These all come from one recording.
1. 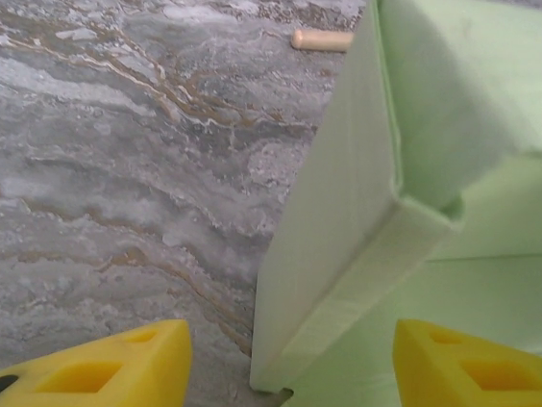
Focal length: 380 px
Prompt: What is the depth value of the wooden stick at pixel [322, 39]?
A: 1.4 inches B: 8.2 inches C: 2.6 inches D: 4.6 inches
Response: B

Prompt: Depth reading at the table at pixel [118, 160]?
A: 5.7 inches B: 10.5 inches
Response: A

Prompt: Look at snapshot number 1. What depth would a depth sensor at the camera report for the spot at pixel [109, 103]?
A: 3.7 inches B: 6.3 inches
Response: B

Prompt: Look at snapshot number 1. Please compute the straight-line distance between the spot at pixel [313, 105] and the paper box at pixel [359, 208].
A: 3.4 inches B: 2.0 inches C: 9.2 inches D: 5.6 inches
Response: D

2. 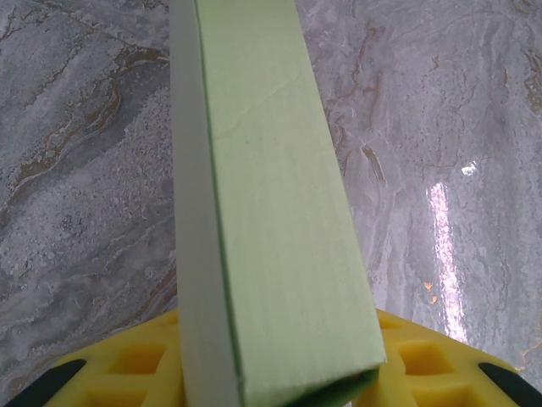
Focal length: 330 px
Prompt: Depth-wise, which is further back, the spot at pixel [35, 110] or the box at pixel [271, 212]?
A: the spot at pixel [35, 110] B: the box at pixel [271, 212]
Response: A

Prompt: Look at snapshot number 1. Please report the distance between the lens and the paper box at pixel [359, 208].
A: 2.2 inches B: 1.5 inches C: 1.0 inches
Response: A

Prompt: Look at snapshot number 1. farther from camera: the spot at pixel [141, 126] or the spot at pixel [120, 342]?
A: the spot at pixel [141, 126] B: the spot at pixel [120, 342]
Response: A

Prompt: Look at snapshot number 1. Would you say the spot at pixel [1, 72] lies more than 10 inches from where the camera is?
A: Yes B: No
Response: B

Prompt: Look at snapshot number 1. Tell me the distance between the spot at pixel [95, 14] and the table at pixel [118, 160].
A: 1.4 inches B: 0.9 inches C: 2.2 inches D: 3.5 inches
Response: D

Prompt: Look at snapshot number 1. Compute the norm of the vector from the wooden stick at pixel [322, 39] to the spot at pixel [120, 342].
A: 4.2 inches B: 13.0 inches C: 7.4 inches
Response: C

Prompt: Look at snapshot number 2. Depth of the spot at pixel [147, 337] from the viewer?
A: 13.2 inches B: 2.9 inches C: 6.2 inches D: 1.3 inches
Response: B

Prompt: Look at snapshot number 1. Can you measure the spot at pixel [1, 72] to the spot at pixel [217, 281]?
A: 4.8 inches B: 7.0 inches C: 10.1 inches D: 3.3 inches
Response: A

